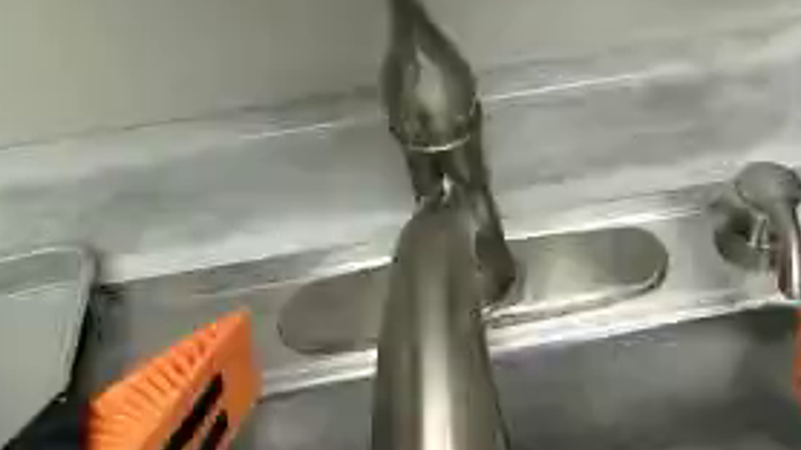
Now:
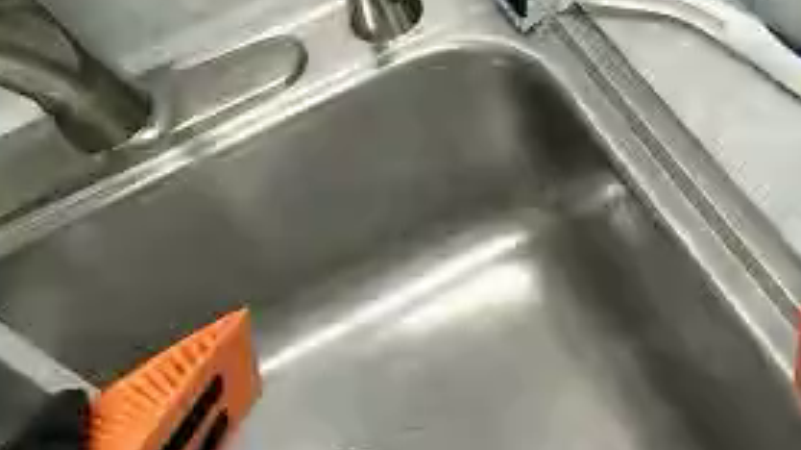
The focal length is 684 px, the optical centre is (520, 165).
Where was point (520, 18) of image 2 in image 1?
out of view
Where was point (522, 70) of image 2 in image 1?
out of view
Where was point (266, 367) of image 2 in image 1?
out of view
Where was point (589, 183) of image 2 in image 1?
out of view
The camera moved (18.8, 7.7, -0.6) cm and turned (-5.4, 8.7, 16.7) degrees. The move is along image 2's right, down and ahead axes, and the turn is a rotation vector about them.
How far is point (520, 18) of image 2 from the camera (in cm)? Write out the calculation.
In image 1: out of view, so can't triangulate
Depth ≈ 45.8 cm
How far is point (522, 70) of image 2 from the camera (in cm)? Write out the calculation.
In image 1: out of view, so can't triangulate
Depth ≈ 46.4 cm
